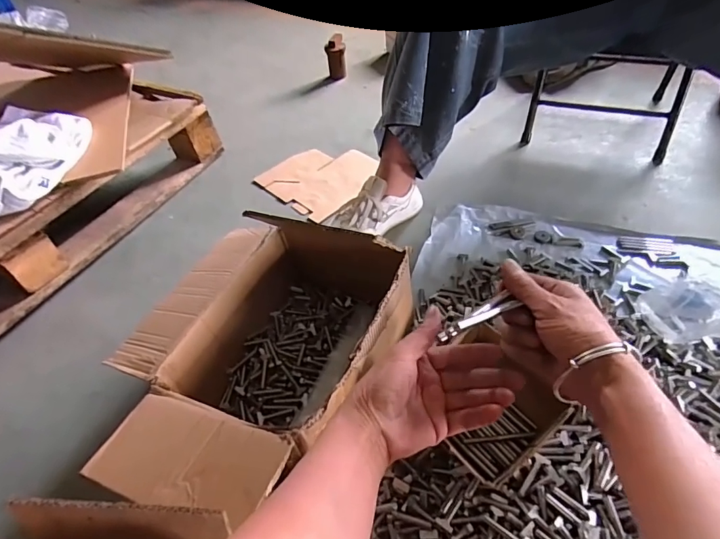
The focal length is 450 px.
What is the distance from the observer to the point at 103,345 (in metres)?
0.871

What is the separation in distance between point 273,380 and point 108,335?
1.309 feet

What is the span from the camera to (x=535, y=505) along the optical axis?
1.726 ft

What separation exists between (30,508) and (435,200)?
2.833ft

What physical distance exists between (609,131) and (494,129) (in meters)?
0.288

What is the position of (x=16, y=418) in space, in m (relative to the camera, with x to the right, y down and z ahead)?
(-0.589, 0.256, 0.767)

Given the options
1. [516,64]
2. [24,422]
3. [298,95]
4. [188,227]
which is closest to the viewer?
[24,422]

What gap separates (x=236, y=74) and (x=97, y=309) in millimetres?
1126

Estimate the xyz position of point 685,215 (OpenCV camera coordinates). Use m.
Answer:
(0.687, -0.114, 0.944)

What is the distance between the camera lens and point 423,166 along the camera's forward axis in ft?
2.897

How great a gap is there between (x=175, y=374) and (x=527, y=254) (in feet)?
2.223

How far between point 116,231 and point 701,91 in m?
1.579

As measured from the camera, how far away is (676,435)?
0.252 meters

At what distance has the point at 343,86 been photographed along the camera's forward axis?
4.815 ft

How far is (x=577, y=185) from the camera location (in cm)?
106.2

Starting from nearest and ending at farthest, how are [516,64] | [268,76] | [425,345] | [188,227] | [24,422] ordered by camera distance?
[425,345] < [24,422] < [516,64] < [188,227] < [268,76]

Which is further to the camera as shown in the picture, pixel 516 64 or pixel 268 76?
pixel 268 76

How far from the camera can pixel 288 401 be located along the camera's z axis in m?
0.700

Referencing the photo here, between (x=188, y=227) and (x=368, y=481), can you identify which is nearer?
(x=368, y=481)

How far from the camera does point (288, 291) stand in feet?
2.709

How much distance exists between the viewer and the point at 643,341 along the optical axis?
696mm

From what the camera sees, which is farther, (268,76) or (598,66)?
(268,76)

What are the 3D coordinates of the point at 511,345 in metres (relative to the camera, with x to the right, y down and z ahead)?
(0.128, 0.064, 0.379)
